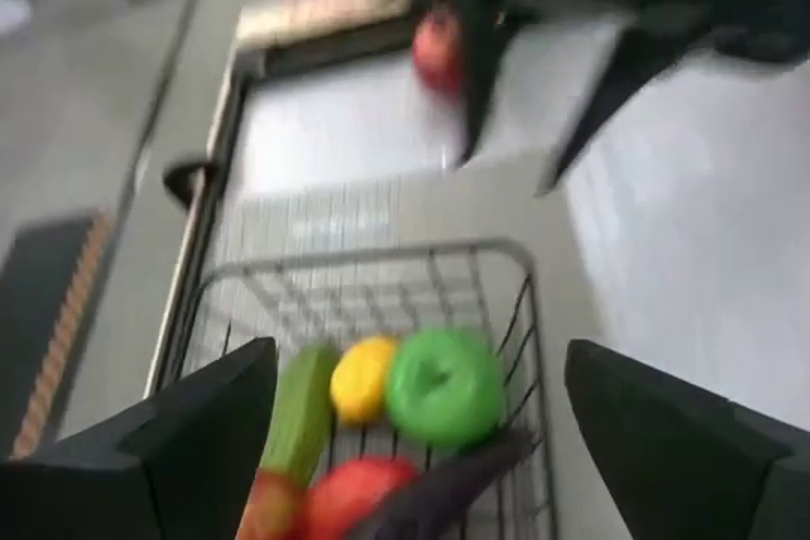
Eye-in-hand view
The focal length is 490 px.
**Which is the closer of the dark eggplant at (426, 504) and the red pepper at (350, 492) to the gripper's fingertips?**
The dark eggplant

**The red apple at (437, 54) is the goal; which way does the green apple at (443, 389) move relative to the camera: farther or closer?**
Farther

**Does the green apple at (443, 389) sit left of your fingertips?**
Nope

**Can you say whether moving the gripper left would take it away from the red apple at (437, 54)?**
Yep

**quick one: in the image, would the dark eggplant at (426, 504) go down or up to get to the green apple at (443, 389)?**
Up

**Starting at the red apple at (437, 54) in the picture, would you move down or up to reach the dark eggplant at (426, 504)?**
Down

